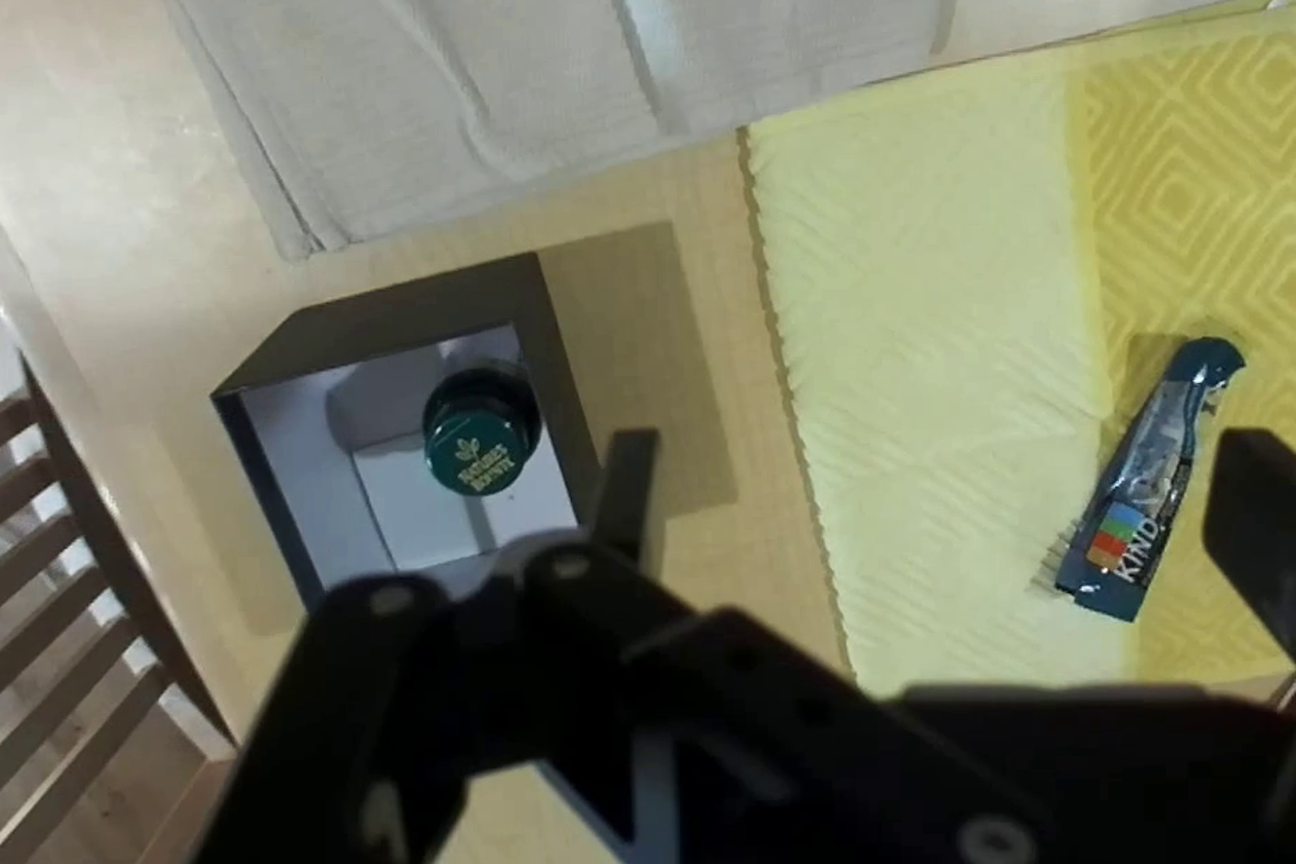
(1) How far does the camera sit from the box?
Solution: about 17.7 inches
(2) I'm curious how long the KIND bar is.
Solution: about 6.3 inches
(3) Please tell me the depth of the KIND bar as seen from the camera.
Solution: about 21.6 inches
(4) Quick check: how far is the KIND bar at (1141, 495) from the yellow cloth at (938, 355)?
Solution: about 5.4 inches
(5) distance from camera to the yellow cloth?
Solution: about 20.9 inches
